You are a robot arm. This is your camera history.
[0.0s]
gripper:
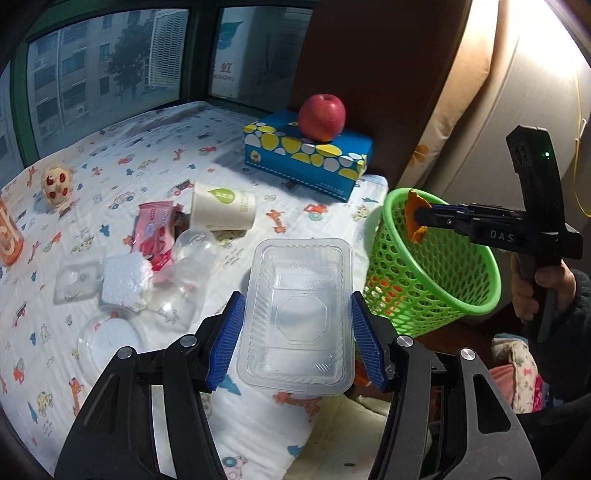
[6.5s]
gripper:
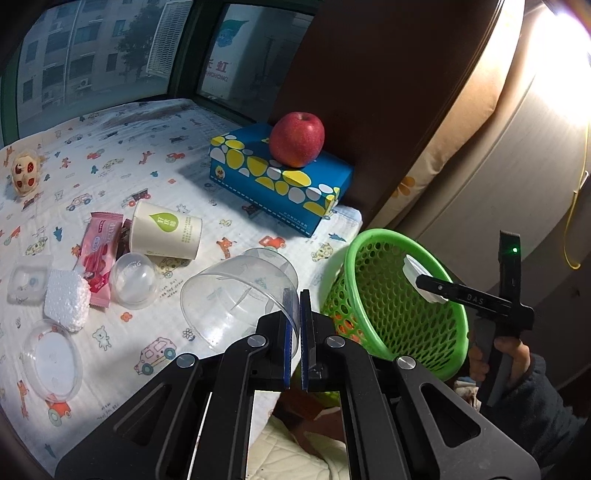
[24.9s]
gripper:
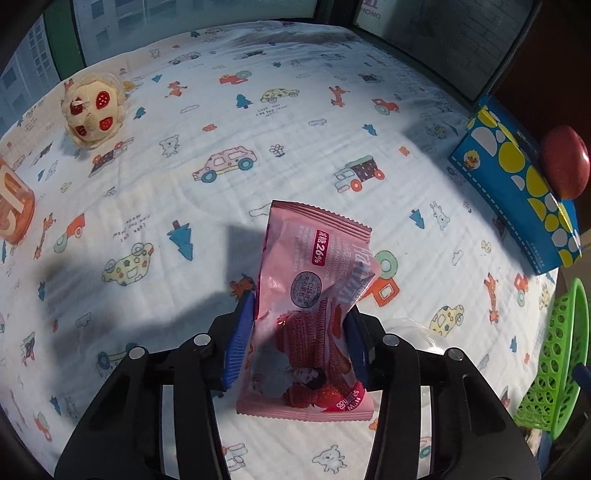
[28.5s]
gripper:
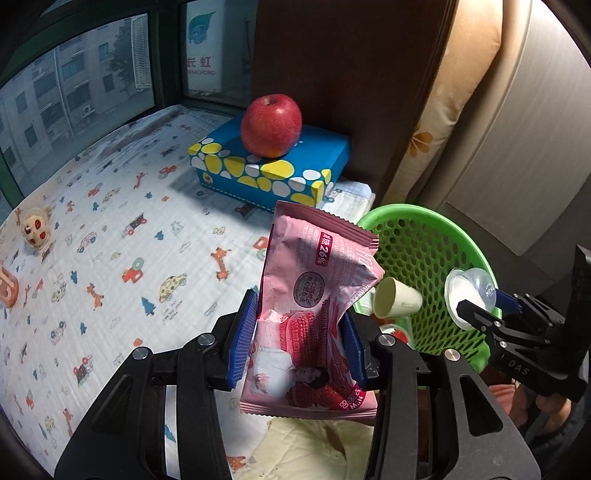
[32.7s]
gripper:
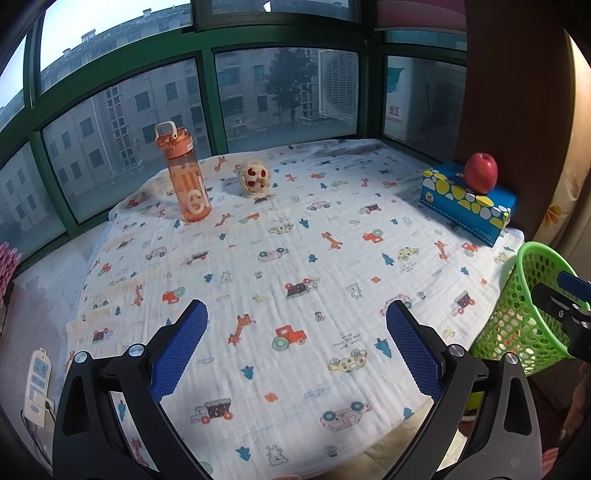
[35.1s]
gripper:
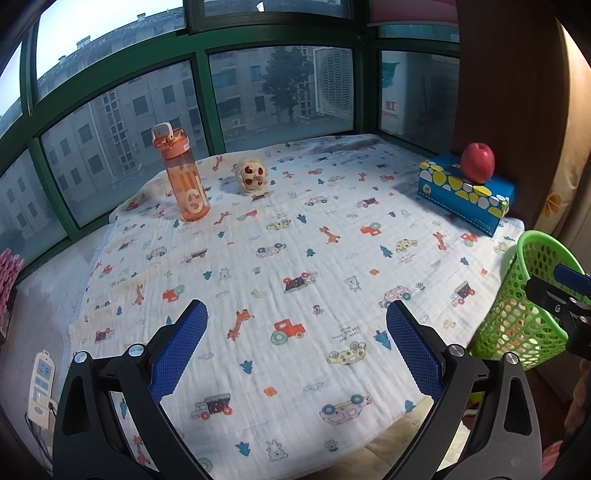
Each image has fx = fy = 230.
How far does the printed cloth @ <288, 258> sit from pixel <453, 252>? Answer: 29.9 cm
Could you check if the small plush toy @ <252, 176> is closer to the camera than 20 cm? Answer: no
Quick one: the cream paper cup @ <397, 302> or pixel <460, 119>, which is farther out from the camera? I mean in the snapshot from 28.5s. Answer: pixel <460, 119>
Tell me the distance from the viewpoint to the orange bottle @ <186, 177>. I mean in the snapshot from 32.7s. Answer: 43.1 cm
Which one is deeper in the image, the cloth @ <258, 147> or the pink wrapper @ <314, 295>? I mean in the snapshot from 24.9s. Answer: the cloth
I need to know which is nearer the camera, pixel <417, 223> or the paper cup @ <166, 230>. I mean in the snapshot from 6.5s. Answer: the paper cup @ <166, 230>
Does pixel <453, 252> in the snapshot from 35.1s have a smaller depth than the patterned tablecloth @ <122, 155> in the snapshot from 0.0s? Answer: yes
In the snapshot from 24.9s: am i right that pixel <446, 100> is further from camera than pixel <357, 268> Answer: yes
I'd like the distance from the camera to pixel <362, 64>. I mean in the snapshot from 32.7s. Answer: 68.2 cm
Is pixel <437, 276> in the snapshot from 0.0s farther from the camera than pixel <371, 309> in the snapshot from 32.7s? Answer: yes
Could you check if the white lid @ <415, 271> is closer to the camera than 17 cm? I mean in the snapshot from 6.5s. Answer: no
